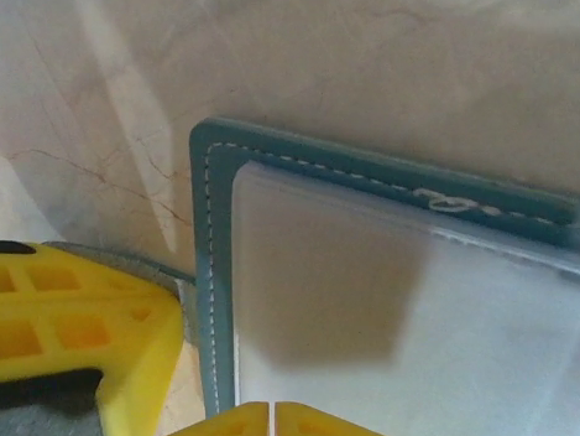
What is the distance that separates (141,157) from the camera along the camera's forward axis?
4.03 inches

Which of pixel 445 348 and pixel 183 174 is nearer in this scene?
pixel 445 348

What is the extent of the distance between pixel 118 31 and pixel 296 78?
38 millimetres

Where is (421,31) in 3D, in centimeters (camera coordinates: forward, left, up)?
(6.4, -1.7, 2.4)

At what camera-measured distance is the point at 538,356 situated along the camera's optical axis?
69 millimetres

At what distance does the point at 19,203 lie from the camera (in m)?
0.138

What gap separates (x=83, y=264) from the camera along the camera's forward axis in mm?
111

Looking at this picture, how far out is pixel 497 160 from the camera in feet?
0.218

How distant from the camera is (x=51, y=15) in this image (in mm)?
98

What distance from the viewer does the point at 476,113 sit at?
65 mm

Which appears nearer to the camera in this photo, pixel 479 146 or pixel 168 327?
pixel 479 146

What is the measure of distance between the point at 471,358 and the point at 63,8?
0.098m

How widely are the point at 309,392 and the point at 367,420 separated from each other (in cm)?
1.2

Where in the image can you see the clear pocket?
(406, 317)

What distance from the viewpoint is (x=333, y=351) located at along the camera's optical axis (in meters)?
0.087

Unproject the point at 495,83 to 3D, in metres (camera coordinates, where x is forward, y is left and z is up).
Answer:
(0.063, -0.025, 0.017)

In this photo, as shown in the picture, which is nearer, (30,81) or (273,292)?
(273,292)

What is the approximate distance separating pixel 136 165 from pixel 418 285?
64 millimetres
